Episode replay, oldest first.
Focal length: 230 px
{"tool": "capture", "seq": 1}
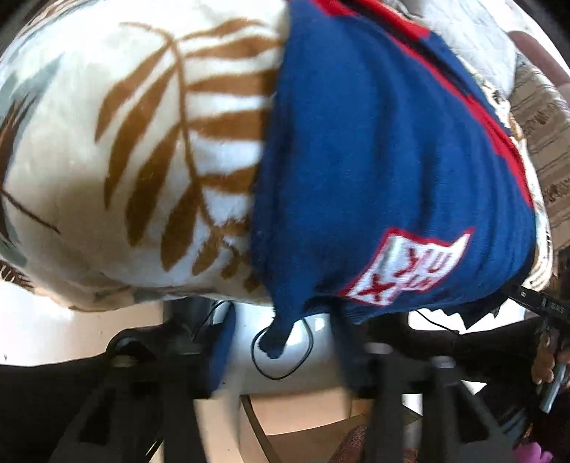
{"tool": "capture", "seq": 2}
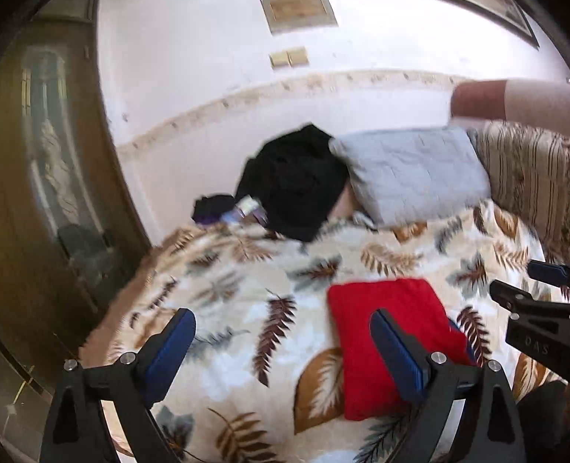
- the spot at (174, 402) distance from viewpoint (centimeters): 26.4
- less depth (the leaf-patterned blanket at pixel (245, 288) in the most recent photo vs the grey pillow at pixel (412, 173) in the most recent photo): leaf-patterned blanket
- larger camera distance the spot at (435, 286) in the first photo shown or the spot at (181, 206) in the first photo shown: spot at (435, 286) in the first photo shown
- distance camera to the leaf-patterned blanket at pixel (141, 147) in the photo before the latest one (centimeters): 6.5
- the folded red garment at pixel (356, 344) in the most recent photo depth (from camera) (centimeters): 26.9
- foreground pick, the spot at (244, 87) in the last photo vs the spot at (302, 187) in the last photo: spot at (302, 187) in the last photo
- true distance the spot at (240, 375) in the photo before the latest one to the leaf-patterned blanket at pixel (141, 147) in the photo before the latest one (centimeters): 48.4
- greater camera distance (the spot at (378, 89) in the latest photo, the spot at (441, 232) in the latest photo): spot at (378, 89) in the latest photo
